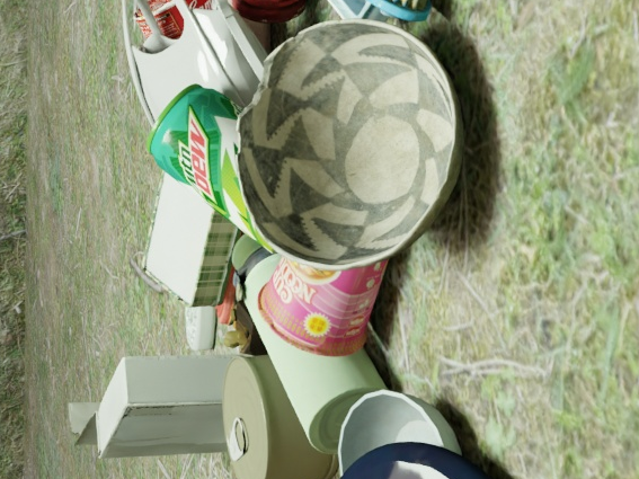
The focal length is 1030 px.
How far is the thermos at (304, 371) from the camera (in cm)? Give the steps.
Opposite edges: (238, 241), (339, 444)
Real size across the line of sight ≈ 19.9 cm
Size in the image = √((339 - 238)² + (444 - 241)²) = 227 px
Distance = focal length · real size / size in the image = 1030 · 19.9 / 227 = 90.3 cm
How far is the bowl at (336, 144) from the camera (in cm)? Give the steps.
Opposite edges: (349, 19), (349, 268)
Real size across the line of sight ≈ 17.9 cm
Size in the image = 268 - 19 = 249 px
Distance = focal length · real size / size in the image = 1030 · 17.9 / 249 = 74.0 cm
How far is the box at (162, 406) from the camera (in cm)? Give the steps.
Opposite edges: (68, 408), (222, 405)
Real size across the line of sight ≈ 18.3 cm
Size in the image = √((222 - 68)² + (408 - 405)²) = 154 px
Distance = focal length · real size / size in the image = 1030 · 18.3 / 154 = 122.4 cm
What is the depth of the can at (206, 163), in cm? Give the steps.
Opposite edges: (147, 146), (262, 235)
Real size across the line of sight ≈ 12.2 cm
Size in the image = √((262 - 147)² + (235 - 146)²) = 145 px
Distance = focal length · real size / size in the image = 1030 · 12.2 / 145 = 86.7 cm
